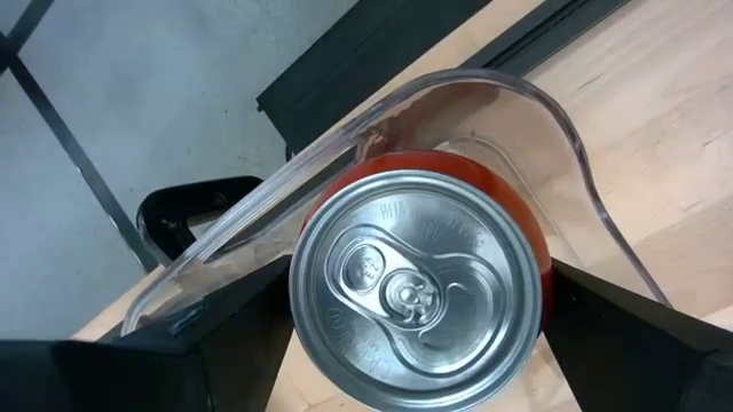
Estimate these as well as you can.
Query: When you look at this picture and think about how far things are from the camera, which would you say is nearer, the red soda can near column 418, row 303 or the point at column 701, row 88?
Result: The red soda can near column 418, row 303.
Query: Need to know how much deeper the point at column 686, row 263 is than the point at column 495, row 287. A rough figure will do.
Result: 4in.
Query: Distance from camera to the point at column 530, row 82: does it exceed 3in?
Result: Yes.
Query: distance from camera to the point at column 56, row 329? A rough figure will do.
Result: 55in.
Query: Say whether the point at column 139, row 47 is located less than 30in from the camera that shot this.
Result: No.
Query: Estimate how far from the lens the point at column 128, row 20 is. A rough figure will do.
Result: 41in.
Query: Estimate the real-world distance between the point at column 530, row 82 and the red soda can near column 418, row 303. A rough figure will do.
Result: 6in.
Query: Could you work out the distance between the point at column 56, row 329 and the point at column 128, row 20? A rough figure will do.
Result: 46in.
